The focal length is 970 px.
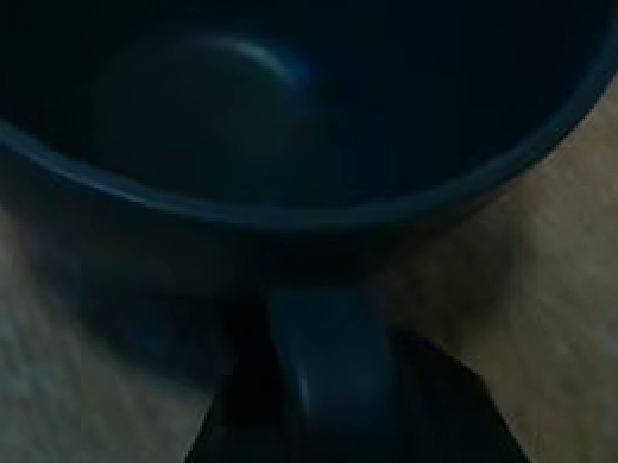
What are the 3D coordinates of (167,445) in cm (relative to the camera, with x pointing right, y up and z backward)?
(-2.2, -3.4, -14.9)

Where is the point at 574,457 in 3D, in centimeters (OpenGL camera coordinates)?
(4.4, -3.8, -16.3)

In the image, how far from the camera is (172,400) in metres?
0.153

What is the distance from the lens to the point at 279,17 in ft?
0.549

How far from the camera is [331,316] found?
9.4 cm

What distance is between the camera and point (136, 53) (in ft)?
0.531

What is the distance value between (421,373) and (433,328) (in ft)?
0.255

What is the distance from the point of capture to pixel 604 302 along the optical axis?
0.591 feet

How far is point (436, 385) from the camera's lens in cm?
9.2

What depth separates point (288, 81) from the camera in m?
0.168

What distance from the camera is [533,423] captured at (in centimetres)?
16.5

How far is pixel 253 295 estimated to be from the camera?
10.1 centimetres

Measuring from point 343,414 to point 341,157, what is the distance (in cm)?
7.7

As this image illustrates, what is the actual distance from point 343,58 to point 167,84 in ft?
0.099

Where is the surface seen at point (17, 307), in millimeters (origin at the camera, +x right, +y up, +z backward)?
(-49, -13, -157)

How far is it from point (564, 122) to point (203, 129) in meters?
0.077
